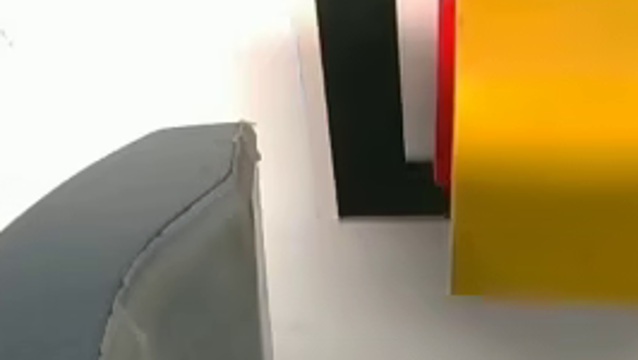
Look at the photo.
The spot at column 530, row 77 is 7cm above the table.
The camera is 20cm above the table.
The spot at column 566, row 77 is 7cm above the table.
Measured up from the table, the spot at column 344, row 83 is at 0cm.
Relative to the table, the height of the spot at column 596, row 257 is 8cm.
